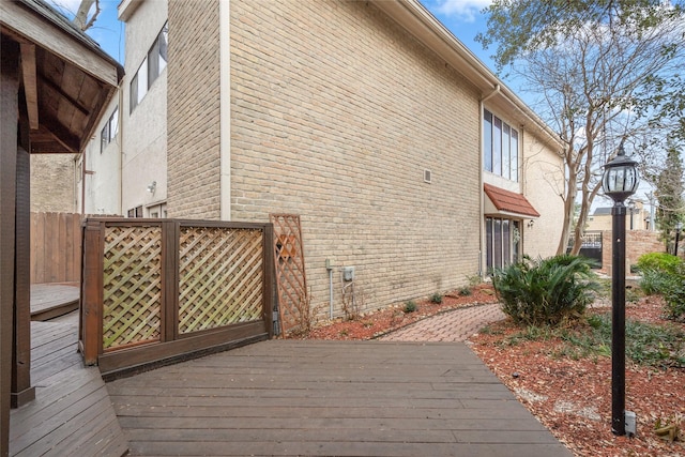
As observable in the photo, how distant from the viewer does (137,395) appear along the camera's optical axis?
9.75ft

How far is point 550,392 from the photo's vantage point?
3.31 metres

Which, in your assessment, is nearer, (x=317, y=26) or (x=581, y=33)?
(x=317, y=26)

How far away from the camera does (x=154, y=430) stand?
243cm

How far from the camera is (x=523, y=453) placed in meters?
2.25

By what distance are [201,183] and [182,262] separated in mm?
1802

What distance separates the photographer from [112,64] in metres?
2.39

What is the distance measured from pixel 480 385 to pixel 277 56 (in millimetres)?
5117

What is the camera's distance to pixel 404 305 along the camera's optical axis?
24.6 feet

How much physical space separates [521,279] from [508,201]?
716cm

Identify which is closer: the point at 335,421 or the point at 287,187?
the point at 335,421

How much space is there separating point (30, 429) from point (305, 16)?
20.0ft

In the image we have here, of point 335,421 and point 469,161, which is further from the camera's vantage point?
point 469,161

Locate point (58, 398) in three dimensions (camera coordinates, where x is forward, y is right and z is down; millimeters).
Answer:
(2686, -2128, 1275)

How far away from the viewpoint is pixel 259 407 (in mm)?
2781

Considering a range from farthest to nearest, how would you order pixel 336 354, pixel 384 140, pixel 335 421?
pixel 384 140, pixel 336 354, pixel 335 421

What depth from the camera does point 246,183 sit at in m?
5.00

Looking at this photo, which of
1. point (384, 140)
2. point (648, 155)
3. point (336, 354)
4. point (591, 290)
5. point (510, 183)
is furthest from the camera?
point (510, 183)

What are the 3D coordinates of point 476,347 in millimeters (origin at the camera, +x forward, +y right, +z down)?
(4598, 1722, 1523)

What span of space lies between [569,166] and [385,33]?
6677mm

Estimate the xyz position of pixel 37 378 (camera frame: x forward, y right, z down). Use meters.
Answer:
(3.04, -2.59, 1.27)

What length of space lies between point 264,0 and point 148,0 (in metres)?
5.51

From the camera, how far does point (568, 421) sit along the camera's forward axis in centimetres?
280
